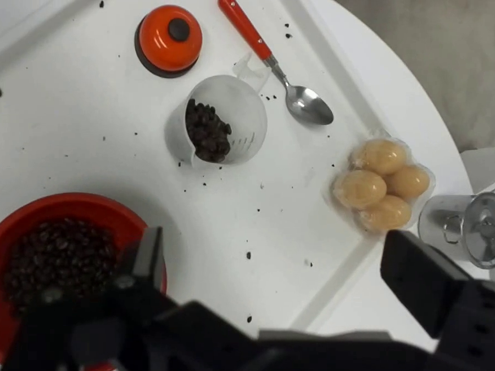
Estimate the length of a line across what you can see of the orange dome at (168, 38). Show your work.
True size ~ 6.3 cm
Edge pixels: (139, 38), (202, 38)
Size in the image = 202 - 139 = 63 px
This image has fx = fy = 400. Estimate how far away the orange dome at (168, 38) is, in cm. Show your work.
Depth = focal length * true size / size in the image = 400 * 6.3 / 63 = 40.0 cm
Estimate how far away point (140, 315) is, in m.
0.102
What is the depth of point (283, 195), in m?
0.474
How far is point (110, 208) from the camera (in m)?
0.366
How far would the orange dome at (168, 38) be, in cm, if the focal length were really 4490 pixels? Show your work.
Depth = focal length * true size / size in the image = 4490 * 6.3 / 63 = 449.0 cm
